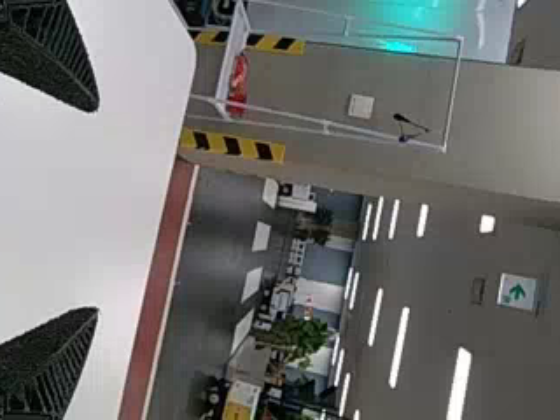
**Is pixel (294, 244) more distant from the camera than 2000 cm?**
no

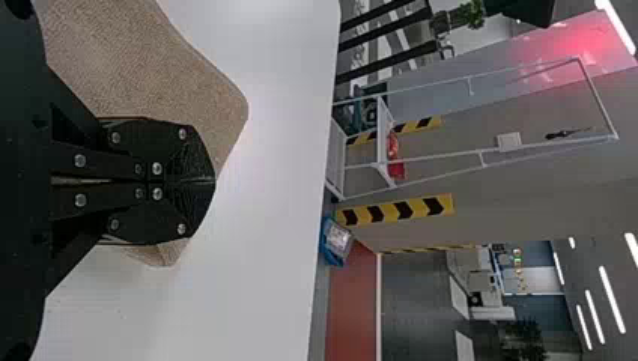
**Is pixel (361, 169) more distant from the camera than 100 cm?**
yes

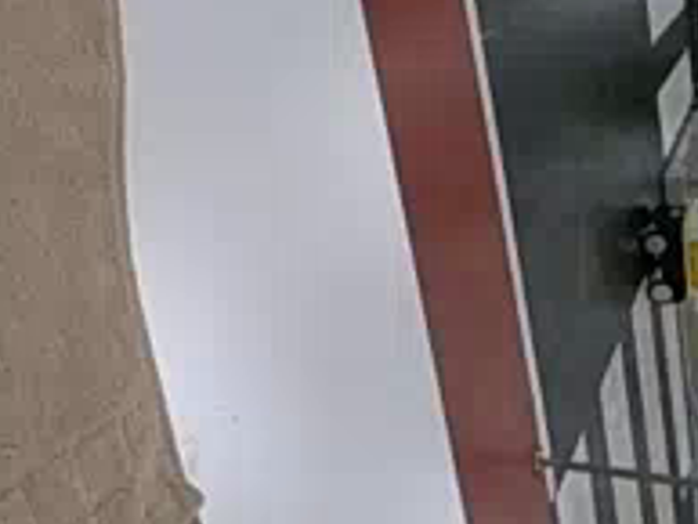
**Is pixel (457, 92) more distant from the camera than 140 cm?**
yes

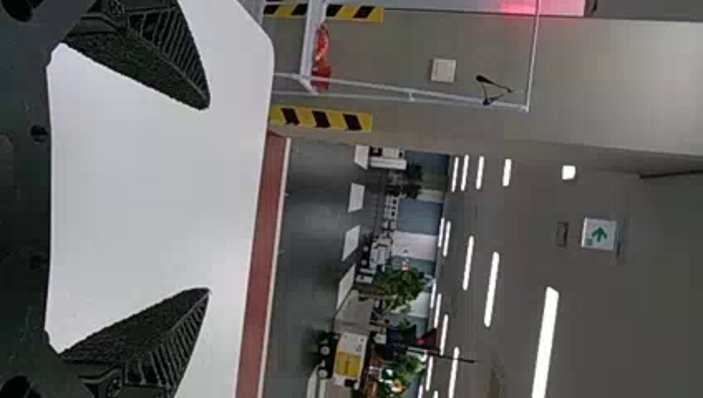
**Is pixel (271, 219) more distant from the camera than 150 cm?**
yes

